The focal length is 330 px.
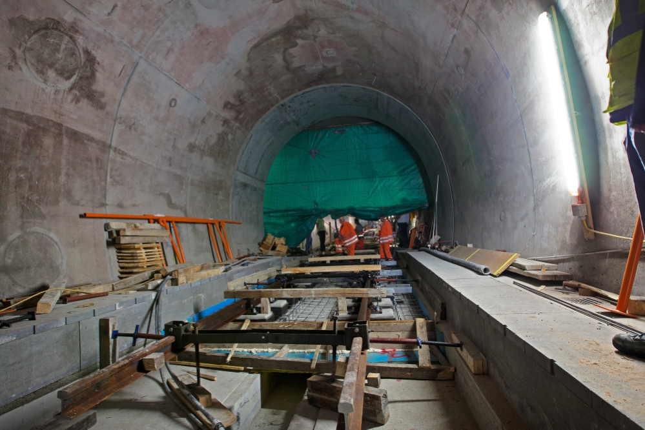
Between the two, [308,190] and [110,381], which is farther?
[308,190]

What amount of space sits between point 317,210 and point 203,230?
5243mm

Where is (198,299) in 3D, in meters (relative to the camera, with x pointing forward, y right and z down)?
(5.86, -2.20, 1.51)

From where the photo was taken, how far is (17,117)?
4539 millimetres

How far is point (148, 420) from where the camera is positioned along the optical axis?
286 centimetres

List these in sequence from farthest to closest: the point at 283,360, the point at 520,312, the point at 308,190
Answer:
1. the point at 308,190
2. the point at 283,360
3. the point at 520,312

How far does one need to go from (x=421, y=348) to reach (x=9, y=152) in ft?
19.2

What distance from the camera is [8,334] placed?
2932 mm

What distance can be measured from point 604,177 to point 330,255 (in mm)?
8814

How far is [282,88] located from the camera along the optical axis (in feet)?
31.7

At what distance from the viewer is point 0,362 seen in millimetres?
2836

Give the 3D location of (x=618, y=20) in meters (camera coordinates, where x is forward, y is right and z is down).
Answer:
(1.88, 1.68, -1.11)

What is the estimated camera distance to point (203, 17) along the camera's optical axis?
19.7ft

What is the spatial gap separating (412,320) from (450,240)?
632 cm

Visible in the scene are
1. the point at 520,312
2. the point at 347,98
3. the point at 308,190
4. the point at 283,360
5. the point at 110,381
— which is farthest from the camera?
the point at 308,190

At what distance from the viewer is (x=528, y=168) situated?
484 centimetres

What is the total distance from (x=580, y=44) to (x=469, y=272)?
325 centimetres

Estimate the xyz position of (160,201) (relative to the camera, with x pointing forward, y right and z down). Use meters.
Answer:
(7.30, -3.58, -0.29)

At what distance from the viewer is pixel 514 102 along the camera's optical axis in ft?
15.9

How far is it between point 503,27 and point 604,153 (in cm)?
207

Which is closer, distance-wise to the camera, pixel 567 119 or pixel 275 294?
pixel 567 119

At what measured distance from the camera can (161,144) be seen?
7.14m

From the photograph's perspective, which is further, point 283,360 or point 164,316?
point 164,316
